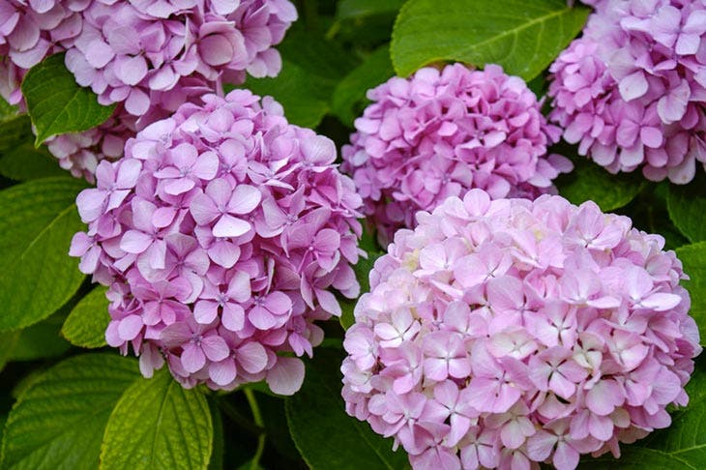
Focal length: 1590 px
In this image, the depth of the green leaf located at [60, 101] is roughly 89 cm.
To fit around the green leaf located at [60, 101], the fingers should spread 5 cm.
